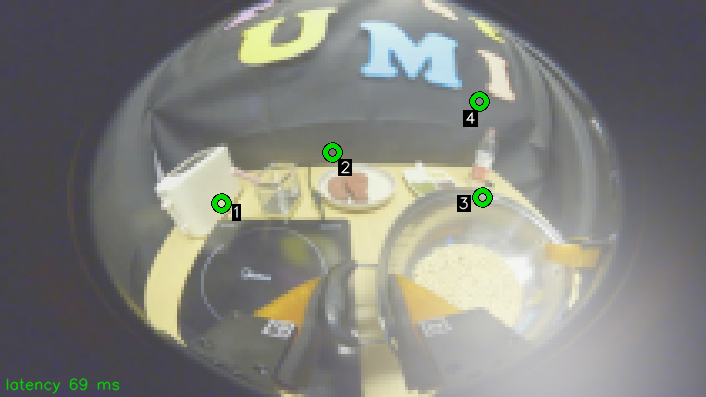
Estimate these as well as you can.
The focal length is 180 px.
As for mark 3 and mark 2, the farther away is mark 2.
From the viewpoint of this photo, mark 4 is 44.8 cm away.
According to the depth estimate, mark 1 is 37.4 cm from the camera.
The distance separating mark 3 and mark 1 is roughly 56.6 cm.
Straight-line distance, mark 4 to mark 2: 64.0 cm.
